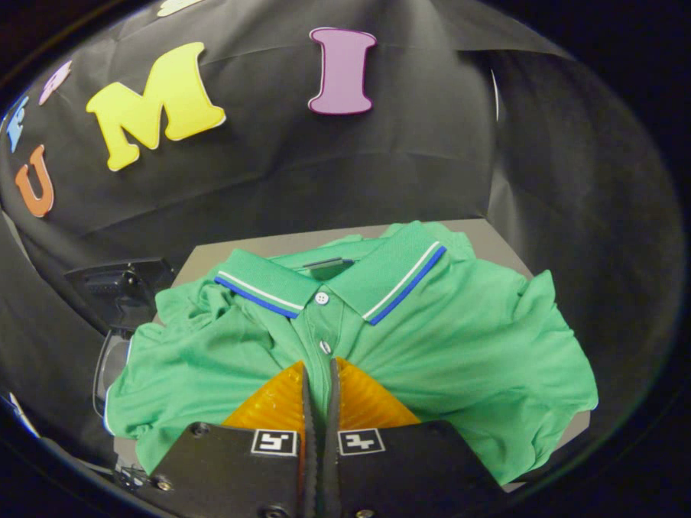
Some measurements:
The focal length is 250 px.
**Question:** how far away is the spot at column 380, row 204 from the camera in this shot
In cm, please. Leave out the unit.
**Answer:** 62.7

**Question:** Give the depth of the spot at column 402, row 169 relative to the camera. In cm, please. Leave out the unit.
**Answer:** 57.3

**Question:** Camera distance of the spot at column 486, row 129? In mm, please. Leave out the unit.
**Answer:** 474

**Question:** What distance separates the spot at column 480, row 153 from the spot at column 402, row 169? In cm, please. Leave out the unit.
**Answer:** 24.6

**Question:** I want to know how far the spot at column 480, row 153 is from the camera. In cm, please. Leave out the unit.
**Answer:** 54.5

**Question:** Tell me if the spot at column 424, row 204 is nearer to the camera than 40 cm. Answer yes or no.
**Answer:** No.

